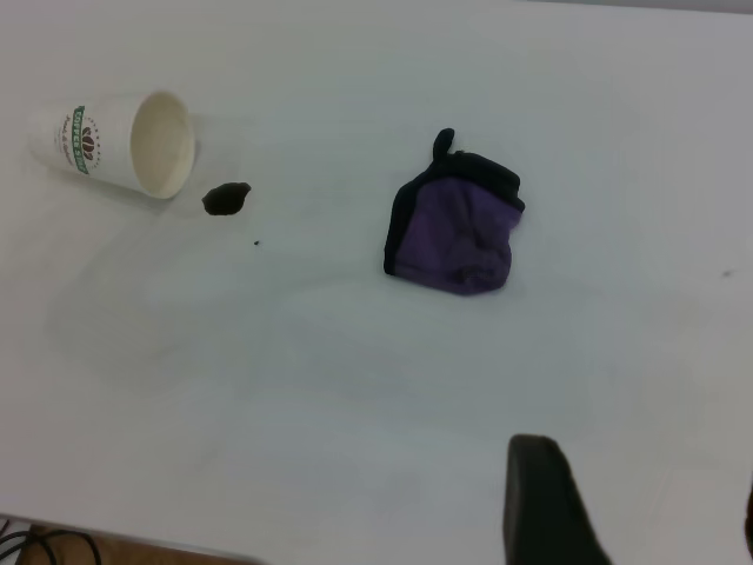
width of the stain seen at column 226, row 198 ... 3.7 centimeters
the cup seen at column 119, row 141 range from camera ... 56.2 centimeters
the rag seen at column 457, row 230 camera depth ... 56.3 centimeters
width (the rag seen at column 457, row 230) ... 10.2 centimeters
